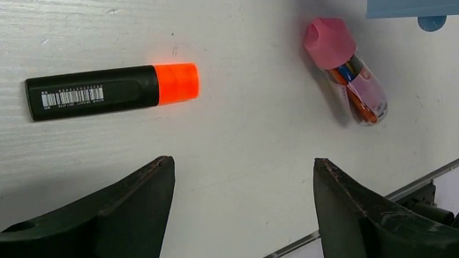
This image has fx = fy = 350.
Q1. how much do we shift the wrist sideways to center the fingers on the orange highlighter at 112,90
(Unit: inches)
A1. 3.2 inches to the left

Q2. Find the depth of the orange highlighter at 112,90. (Unit: inches)
A2. 8.3 inches

